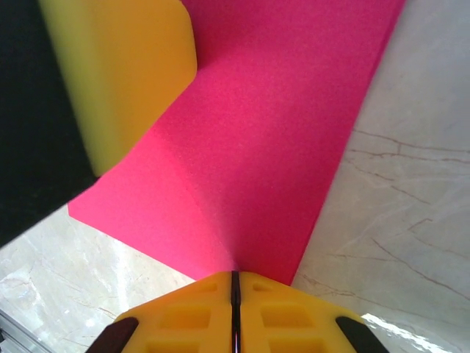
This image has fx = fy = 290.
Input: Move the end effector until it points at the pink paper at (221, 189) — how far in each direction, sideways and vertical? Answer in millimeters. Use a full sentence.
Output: You point straight at the pink paper after moving 4 mm left and 33 mm up.
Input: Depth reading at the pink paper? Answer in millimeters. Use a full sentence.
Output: Looking through the camera, the pink paper is about 82 mm away.
